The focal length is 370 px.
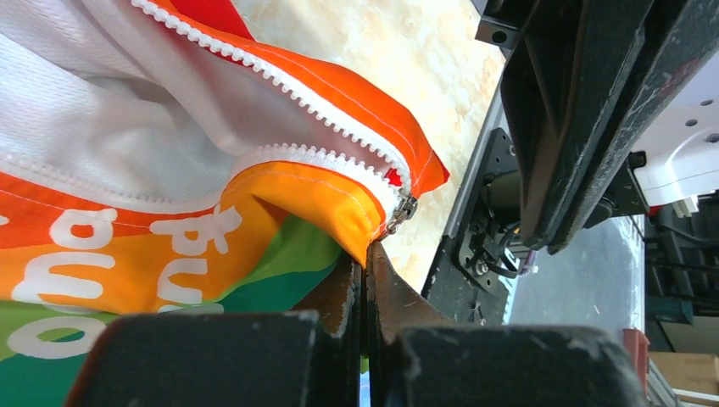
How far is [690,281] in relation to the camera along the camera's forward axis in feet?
5.462

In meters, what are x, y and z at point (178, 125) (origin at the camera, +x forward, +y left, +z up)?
(0.179, 0.092, 0.039)

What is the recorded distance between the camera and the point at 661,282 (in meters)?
1.745

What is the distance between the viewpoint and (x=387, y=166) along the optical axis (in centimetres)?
12.8

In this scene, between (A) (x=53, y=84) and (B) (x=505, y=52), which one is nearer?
(A) (x=53, y=84)

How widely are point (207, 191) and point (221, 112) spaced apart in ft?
0.233

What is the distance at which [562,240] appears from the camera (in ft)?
0.388

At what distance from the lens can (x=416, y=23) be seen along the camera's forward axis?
389 mm

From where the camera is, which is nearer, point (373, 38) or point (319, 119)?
point (319, 119)

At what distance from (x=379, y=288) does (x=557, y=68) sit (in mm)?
97

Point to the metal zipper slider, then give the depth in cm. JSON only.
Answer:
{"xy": [402, 210], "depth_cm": 14.1}

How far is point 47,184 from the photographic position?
0.456ft

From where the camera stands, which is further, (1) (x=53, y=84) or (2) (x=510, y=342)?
(1) (x=53, y=84)

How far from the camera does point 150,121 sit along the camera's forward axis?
166 millimetres

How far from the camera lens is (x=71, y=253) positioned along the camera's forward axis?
0.143m

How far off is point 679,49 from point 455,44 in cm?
37.0

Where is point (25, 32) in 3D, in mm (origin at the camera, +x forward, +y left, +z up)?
(127, 119, 60)

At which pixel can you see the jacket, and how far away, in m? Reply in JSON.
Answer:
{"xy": [170, 153], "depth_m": 0.179}

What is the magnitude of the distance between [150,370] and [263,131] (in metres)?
0.113
